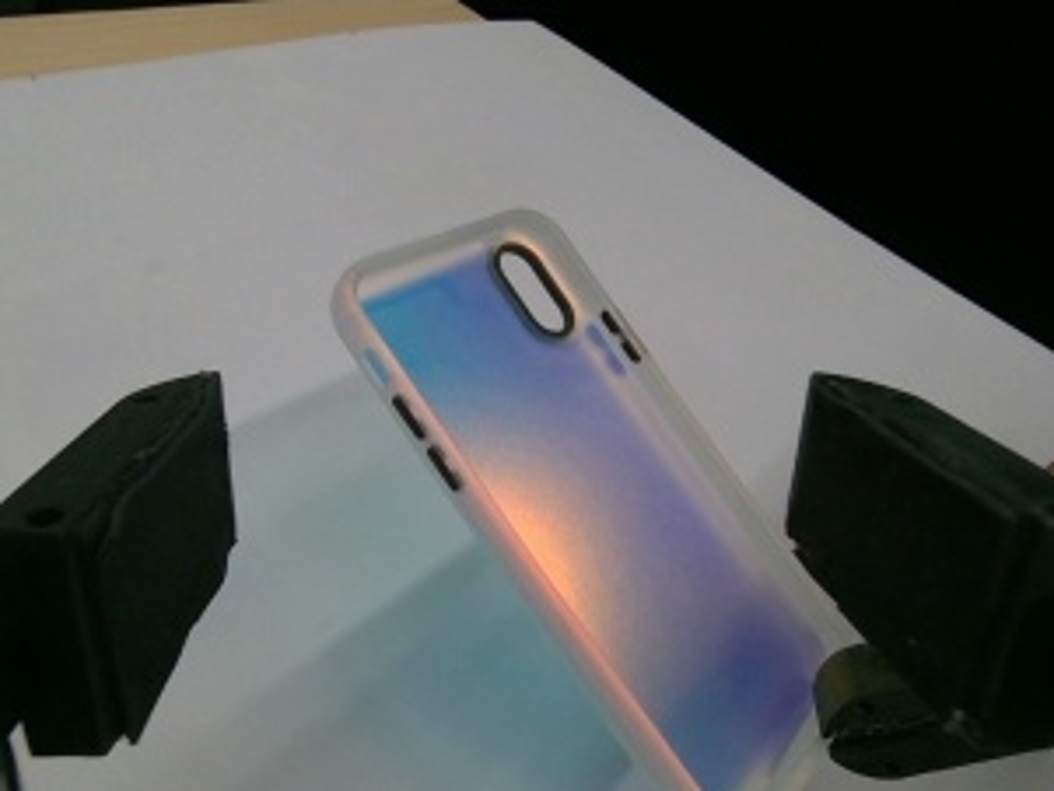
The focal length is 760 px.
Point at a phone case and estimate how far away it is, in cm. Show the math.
Location: (593, 484)
Edge pixels: (422, 242), (800, 781)
Size in pixels = √((800 − 422)² + (781 − 242)²) = 658 px
Real size ≈ 15.2 cm
Depth = focal length × real size ÷ size in pixels = 760 × 15.2 ÷ 658 = 17.6 cm
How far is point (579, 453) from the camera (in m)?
0.19
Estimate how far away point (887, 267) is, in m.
0.49
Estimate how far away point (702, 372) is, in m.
0.36
